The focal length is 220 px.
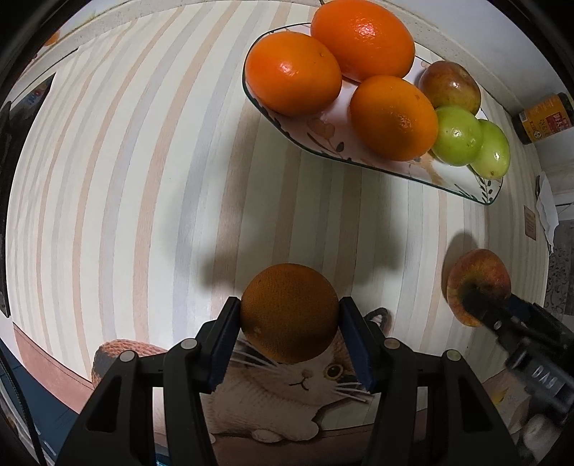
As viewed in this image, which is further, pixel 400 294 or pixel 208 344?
pixel 400 294

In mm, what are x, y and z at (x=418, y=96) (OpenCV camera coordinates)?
(82, -93, 98)

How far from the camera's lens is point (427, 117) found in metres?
0.101

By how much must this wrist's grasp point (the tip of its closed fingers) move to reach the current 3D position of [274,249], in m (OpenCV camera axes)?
(-0.009, -0.031, 0.012)

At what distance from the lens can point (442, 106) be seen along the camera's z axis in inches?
4.50

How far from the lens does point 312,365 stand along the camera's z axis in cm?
14.3

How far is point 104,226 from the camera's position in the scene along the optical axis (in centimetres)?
12.7

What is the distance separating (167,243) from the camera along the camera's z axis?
0.439ft

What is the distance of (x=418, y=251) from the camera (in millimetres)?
155

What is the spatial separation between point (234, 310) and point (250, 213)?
67mm

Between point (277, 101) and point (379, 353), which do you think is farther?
point (277, 101)

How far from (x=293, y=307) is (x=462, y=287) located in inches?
5.34

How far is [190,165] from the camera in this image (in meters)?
0.136

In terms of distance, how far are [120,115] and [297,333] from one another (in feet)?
0.724

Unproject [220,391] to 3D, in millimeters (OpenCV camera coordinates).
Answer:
(-52, 113, 135)

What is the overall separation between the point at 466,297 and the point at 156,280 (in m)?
0.228

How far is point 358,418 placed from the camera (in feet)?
0.484

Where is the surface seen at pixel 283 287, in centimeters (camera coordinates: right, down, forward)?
(-0.2, 2.0, 9.7)

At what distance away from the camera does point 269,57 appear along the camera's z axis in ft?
0.280

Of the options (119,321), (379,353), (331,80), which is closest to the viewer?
(379,353)

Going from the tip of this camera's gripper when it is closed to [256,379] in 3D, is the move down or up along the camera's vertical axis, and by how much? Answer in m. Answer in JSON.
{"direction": "down", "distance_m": 0.065}

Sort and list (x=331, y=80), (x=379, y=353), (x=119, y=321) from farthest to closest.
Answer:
(x=119, y=321) → (x=331, y=80) → (x=379, y=353)

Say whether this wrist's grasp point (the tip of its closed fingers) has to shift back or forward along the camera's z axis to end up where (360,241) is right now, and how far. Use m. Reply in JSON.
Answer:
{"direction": "forward", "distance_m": 0.019}

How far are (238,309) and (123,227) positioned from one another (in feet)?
0.362

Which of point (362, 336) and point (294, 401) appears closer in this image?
point (362, 336)

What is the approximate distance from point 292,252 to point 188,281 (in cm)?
7.2

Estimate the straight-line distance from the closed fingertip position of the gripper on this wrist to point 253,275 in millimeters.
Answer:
28
